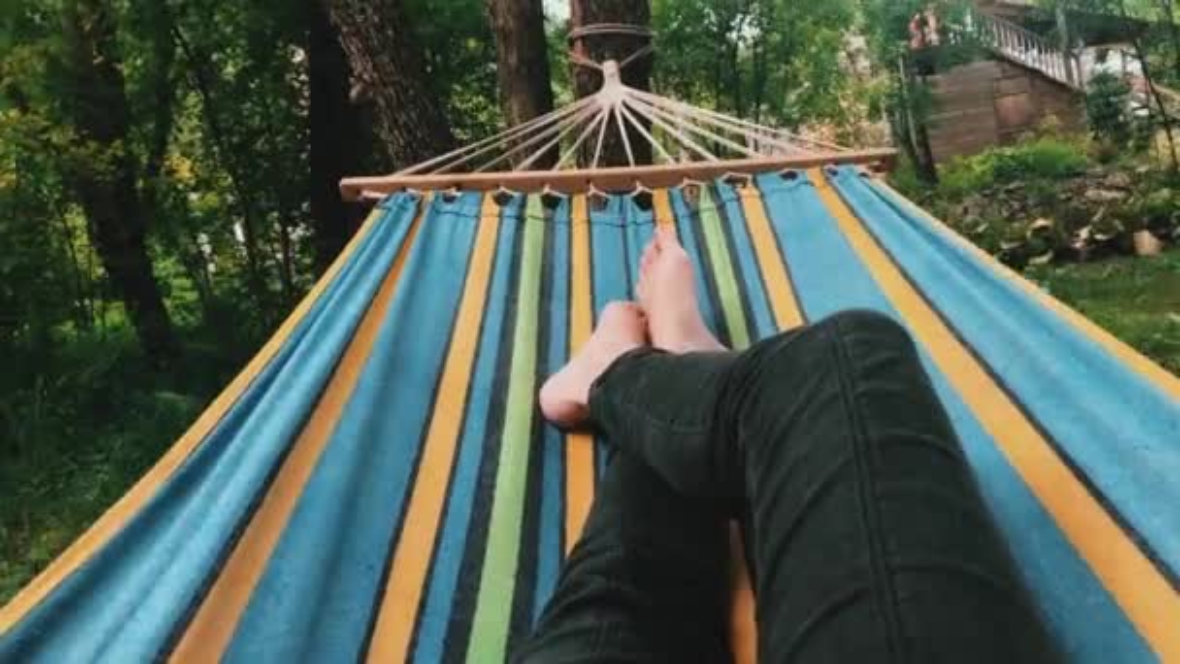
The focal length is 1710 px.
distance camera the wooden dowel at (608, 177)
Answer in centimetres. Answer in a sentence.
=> The distance from the camera to the wooden dowel at (608, 177) is 307.8 centimetres.
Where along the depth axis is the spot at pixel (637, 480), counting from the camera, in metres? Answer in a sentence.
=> The spot at pixel (637, 480) sits 2.008 metres from the camera.
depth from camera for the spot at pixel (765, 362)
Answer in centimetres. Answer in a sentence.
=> Relative to the camera, the spot at pixel (765, 362) sits at a depth of 183.6 centimetres.
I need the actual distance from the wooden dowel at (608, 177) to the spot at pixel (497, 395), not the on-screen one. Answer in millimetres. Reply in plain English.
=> Straight-line distance, the wooden dowel at (608, 177) to the spot at pixel (497, 395): 750 millimetres.
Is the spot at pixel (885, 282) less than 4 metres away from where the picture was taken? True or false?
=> true
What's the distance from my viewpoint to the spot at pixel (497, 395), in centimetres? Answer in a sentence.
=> The spot at pixel (497, 395) is at a depth of 244.5 centimetres.
